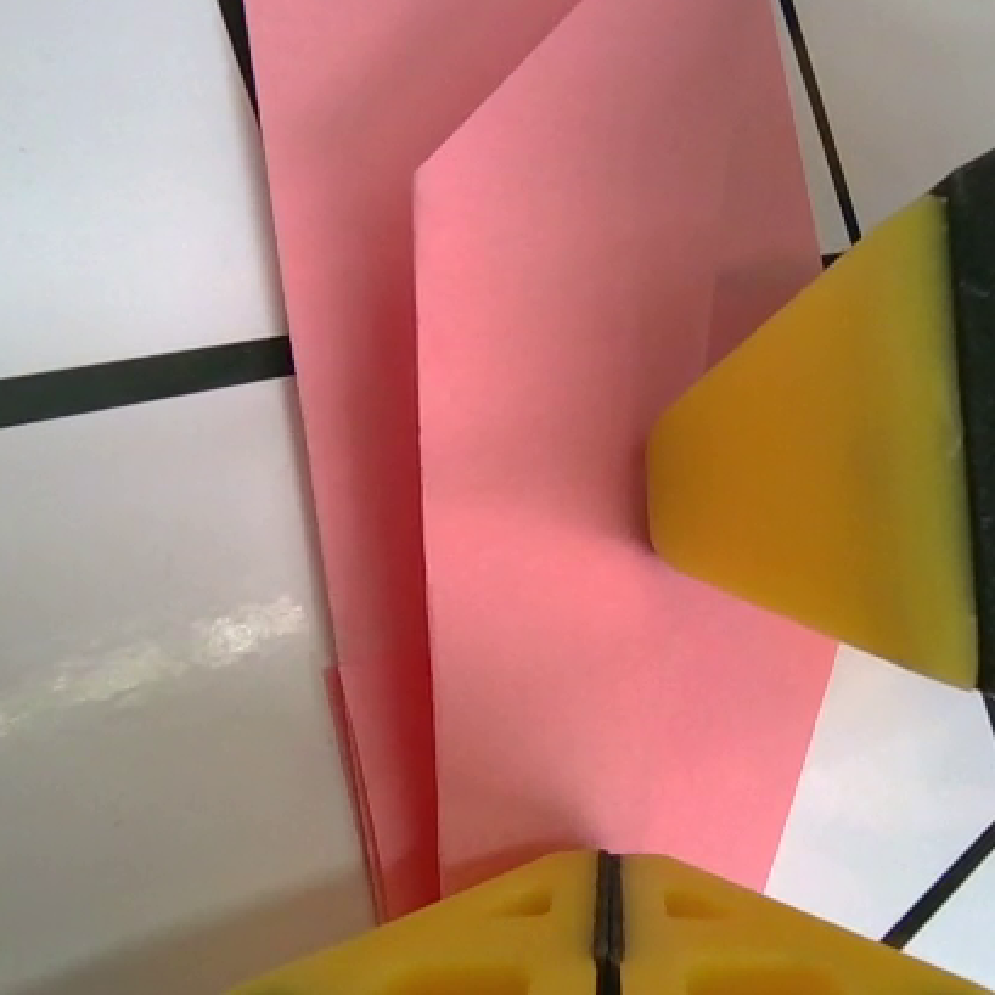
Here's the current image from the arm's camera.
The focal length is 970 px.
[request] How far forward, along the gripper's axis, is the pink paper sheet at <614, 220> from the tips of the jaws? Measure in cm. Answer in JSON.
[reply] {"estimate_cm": 6.0}
